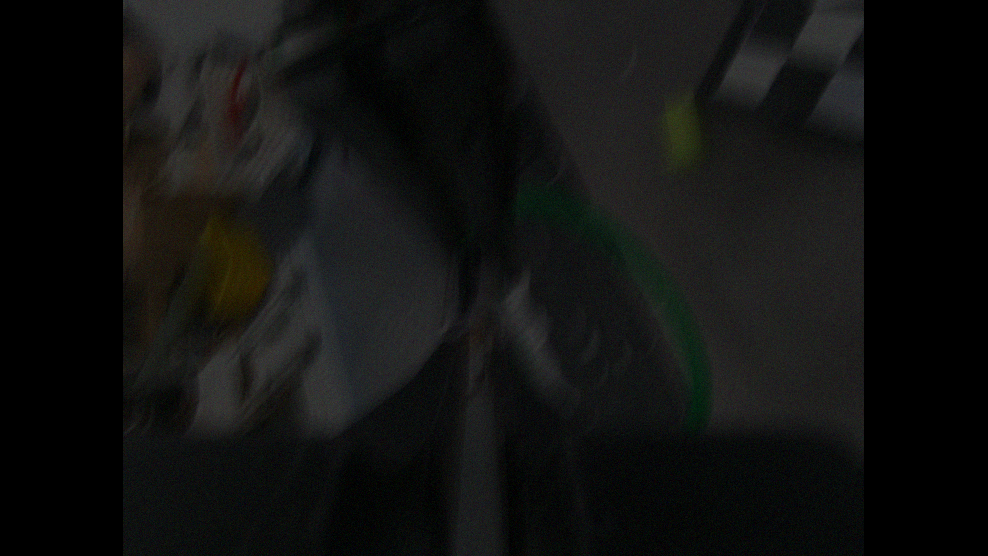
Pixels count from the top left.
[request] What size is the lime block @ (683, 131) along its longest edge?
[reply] 5.6 cm
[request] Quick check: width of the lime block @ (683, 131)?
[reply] 3.0 cm
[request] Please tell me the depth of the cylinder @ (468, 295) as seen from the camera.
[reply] 17.2 cm
